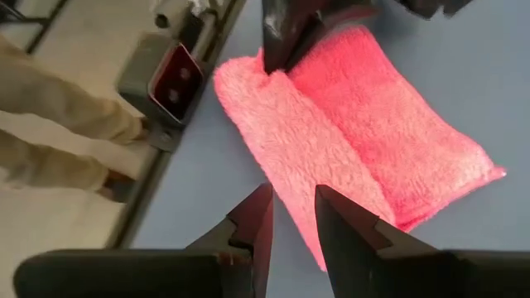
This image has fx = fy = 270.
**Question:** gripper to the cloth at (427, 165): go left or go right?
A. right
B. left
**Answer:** A

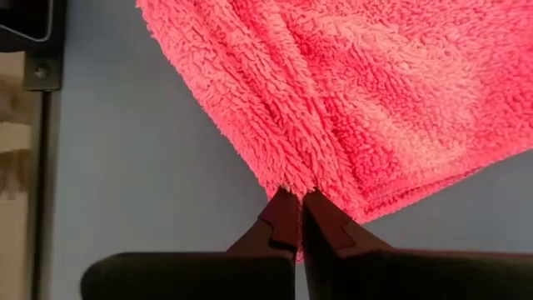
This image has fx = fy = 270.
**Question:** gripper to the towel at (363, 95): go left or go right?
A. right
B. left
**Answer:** A

